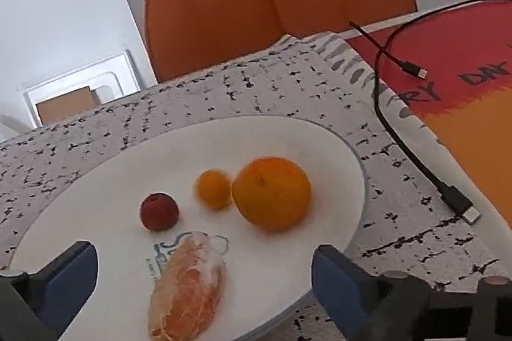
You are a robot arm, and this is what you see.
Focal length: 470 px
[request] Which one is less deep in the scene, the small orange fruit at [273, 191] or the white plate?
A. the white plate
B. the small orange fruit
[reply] B. the small orange fruit
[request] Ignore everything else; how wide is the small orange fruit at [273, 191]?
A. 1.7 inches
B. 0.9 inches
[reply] A. 1.7 inches
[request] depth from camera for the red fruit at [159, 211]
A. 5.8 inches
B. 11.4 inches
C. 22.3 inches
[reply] B. 11.4 inches
